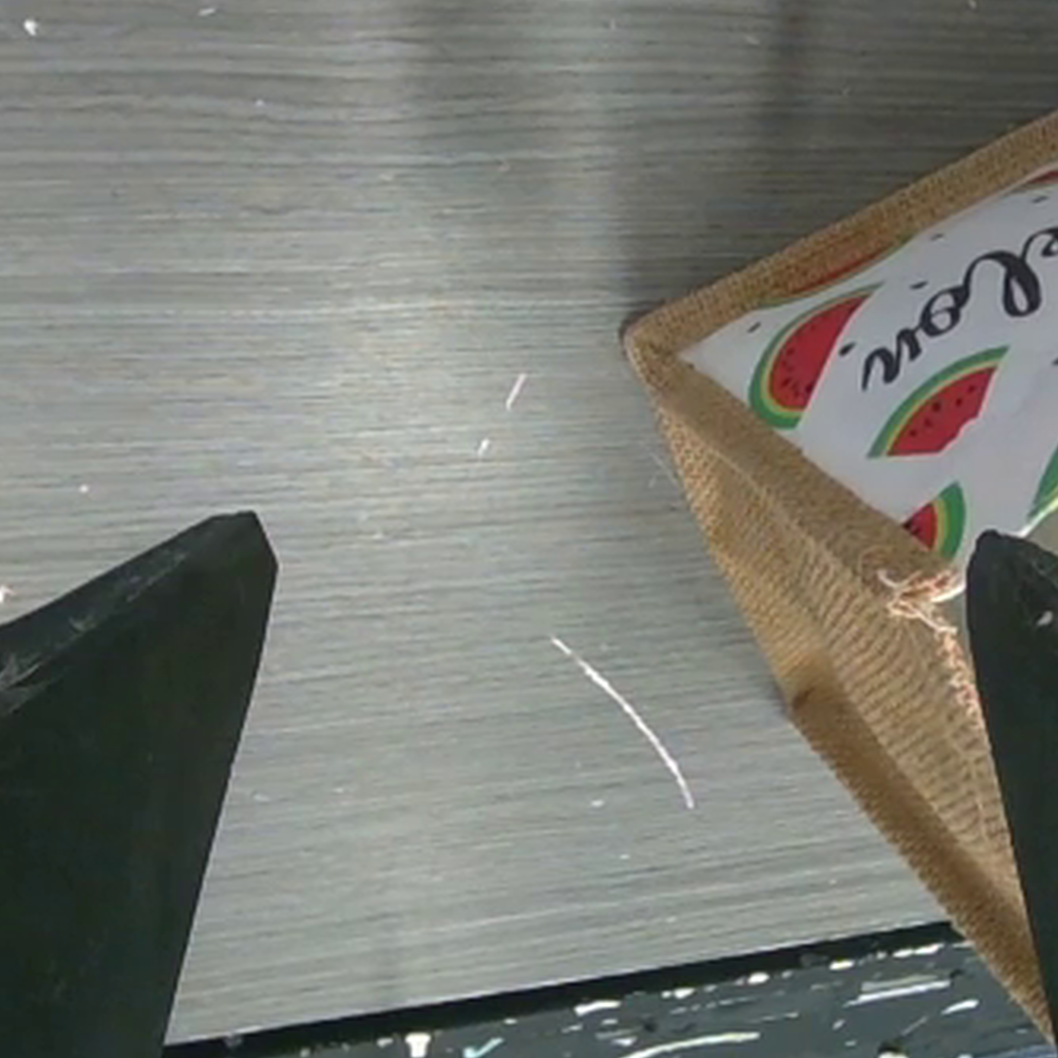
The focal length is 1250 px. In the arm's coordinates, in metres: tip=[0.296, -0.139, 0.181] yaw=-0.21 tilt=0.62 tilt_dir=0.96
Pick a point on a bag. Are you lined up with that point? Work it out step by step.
Bag: at (882, 587)
Going straight down, the gripper lands at: (431, 265)
Offset right in the picture ≈ 0.050 m
Offset up in the picture ≈ -0.025 m
Picture right, in the arm's axes = (cos(yaw), sin(yaw)) = (cos(-0.21), sin(-0.21)) = (0.978, -0.208)
Picture up, in the arm's axes = (-sin(yaw), cos(yaw)) = (0.208, 0.978)
Move = offset right × picture right + offset up × picture up = 0.050 × (0.978, -0.208) + (-0.025) × (0.208, 0.978) = (0.044, -0.035) m
New position = tip + move = (0.296, -0.139) + (0.044, -0.035) = (0.340, -0.174) m
Distance to move = √(0.044² + (-0.035)²) = 0.056 m
Lined up (within 0.02 m)? 0.056 ≥ 0.02, so no
